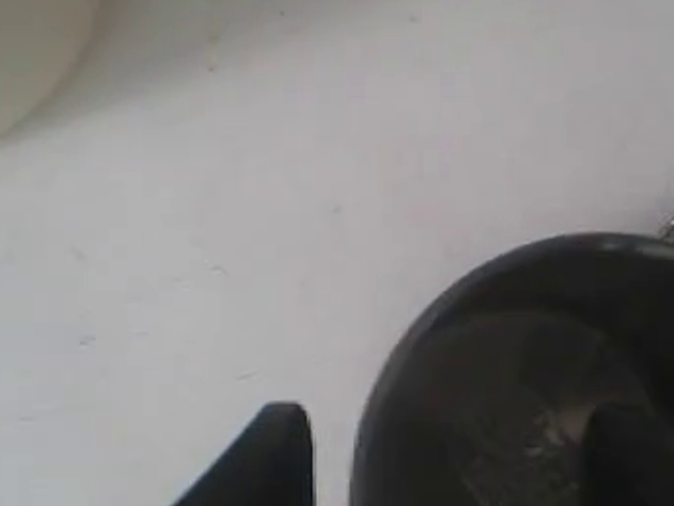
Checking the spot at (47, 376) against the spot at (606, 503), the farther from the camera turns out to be the spot at (47, 376).
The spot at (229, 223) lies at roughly 23.7 centimeters from the camera.
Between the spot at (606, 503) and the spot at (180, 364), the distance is 14.3 centimeters.
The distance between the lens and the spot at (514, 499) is 22.4 centimeters.
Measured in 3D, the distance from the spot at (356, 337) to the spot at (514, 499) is 5.3 centimeters.
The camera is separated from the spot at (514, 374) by 22.8 centimeters.
